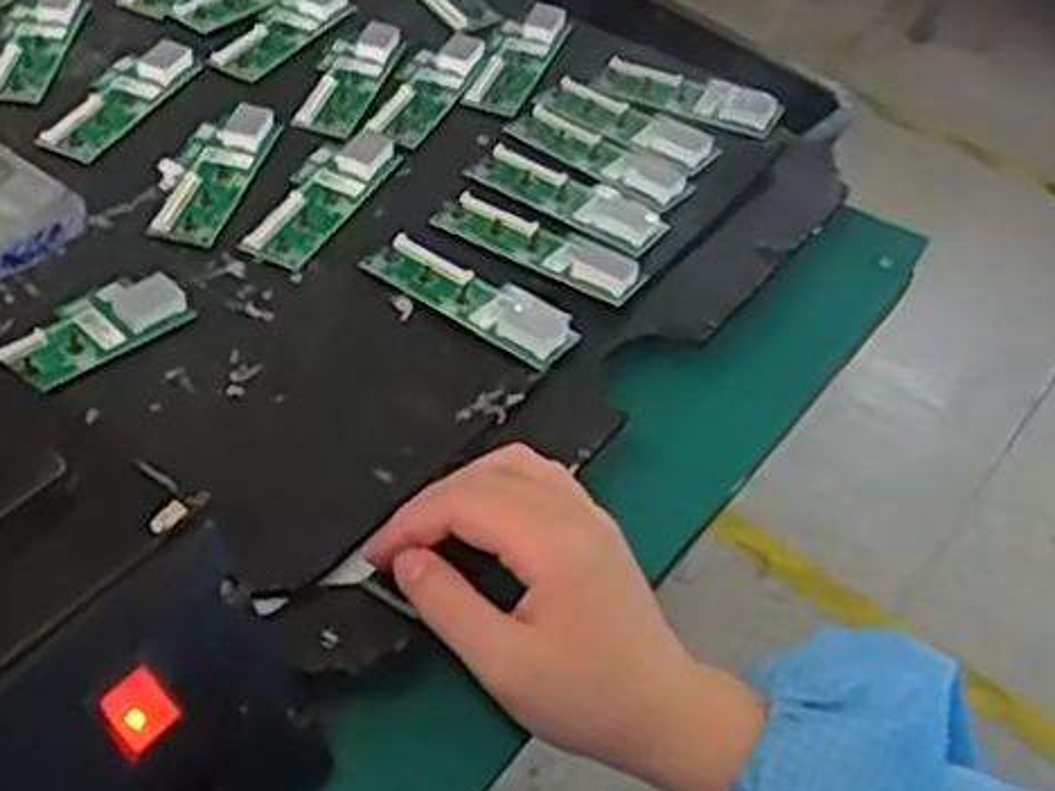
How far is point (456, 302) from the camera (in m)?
0.589
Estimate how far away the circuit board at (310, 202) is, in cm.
64.0
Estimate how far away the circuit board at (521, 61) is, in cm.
74.4
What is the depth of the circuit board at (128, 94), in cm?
68.1
